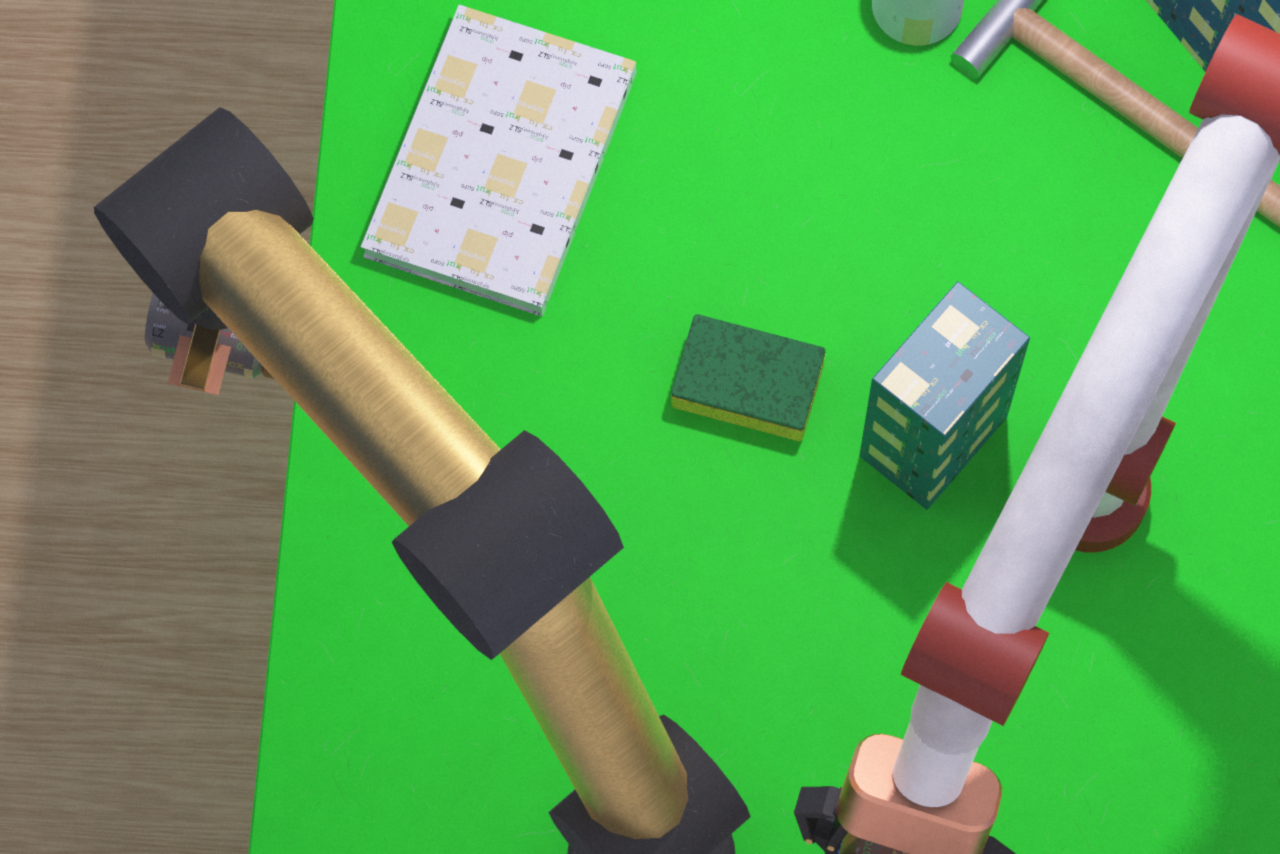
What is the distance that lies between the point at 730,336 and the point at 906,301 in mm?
140

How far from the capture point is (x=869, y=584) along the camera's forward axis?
8.129 ft

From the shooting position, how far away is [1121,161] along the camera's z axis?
2576 millimetres

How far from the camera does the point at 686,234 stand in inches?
100.88

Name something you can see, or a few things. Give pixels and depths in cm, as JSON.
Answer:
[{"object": "box", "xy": [942, 395], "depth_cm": 233.4}, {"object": "sponge", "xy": [748, 377], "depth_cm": 249.4}]

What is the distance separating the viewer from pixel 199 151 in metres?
2.033

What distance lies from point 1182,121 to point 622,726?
0.753 metres

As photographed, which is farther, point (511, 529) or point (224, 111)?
point (224, 111)

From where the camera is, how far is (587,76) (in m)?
2.579

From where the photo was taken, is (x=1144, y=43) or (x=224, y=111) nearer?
(x=224, y=111)

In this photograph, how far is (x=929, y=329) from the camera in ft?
7.707

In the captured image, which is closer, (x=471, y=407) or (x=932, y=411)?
(x=932, y=411)

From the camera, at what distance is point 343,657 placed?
2.466 meters

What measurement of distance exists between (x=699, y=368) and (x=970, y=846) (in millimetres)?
472

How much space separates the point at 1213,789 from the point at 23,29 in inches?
61.21

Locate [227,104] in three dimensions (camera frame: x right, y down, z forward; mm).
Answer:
(-406, -317, 3382)

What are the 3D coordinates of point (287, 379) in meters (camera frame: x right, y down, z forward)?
(-0.204, -0.028, 1.994)

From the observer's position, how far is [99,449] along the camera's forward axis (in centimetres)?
327.4
